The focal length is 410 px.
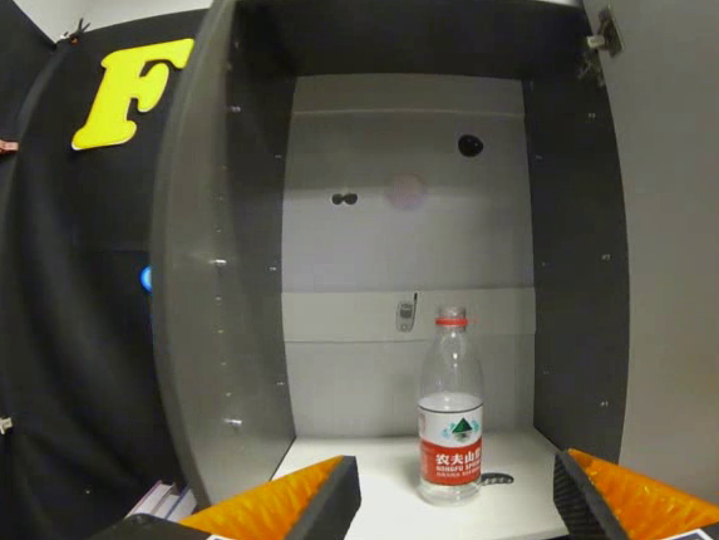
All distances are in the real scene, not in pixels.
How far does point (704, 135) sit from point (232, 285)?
1.349 ft

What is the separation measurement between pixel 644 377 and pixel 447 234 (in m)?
0.358

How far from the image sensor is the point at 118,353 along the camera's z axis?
2.263 ft

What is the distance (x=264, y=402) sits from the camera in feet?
1.435

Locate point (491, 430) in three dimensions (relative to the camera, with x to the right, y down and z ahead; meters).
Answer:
(0.185, 0.274, 0.531)

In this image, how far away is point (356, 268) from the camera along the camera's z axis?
1.806ft

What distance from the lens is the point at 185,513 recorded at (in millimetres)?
424

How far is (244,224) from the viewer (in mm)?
414

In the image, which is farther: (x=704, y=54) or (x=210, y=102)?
(x=210, y=102)

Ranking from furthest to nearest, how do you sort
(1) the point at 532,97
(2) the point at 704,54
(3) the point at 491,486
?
(1) the point at 532,97, (3) the point at 491,486, (2) the point at 704,54

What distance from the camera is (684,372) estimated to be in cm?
18.8

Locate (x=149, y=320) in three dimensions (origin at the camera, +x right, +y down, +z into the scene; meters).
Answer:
(-0.409, 0.107, 0.694)

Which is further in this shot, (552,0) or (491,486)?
(491,486)

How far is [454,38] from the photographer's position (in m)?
0.408

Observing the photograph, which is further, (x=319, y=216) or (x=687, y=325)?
(x=319, y=216)

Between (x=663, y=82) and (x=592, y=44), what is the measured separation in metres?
0.113

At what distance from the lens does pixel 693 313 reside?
0.185 metres

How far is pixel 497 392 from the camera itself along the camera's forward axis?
0.531 meters

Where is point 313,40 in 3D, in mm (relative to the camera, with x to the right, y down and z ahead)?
(-75, -319, 426)

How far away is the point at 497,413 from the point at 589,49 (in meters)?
0.549

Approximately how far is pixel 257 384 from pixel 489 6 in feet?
1.711

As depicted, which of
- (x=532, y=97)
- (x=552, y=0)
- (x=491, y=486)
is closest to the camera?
(x=552, y=0)

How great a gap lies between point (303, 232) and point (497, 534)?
0.475 metres
